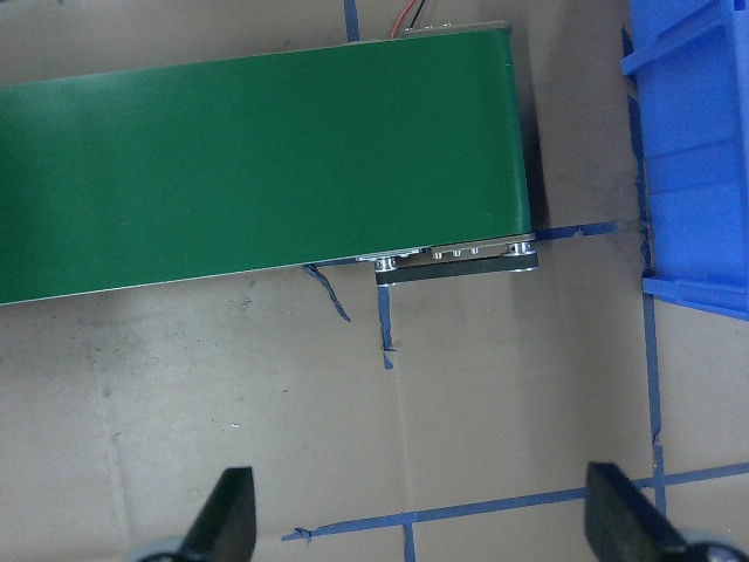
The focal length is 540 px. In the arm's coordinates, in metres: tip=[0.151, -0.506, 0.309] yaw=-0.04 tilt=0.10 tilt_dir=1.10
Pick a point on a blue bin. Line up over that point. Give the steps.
Blue bin: pixel (687, 61)
Going straight down, the gripper lands at: (376, 341)
Error right in the picture ≈ 0.227 m
Error up in the picture ≈ 0.209 m
Picture right, in the arm's axes = (cos(yaw), sin(yaw)) = (cos(-0.04), sin(-0.04)) = (0.999, -0.040)
Picture up, in the arm's axes = (-sin(yaw), cos(yaw)) = (0.040, 0.999)
Move = error right × picture right + error up × picture up = 0.227 × (0.999, -0.040) + 0.209 × (0.040, 0.999) = (0.235, 0.200) m
Goal = tip + move = (0.151, -0.506) + (0.235, 0.200) = (0.386, -0.306) m
Distance to move = √(0.235² + 0.200²) = 0.309 m
Lined up before the move (within 0.02 m)? 0.309 ≥ 0.02, so no
